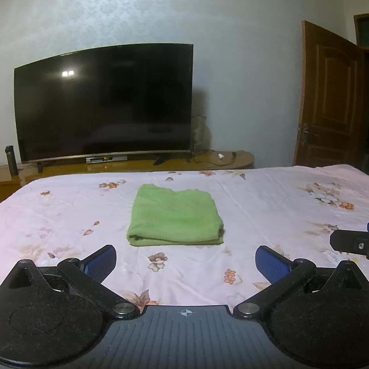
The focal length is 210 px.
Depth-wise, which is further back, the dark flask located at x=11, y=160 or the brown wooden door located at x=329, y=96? brown wooden door
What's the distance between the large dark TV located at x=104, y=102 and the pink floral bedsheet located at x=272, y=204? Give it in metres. 1.051
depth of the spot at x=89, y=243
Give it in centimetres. 42.3
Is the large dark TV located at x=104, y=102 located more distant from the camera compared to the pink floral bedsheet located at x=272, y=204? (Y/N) Y
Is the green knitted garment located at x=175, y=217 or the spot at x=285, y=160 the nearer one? green knitted garment located at x=175, y=217
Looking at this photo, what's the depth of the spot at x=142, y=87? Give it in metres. 1.138
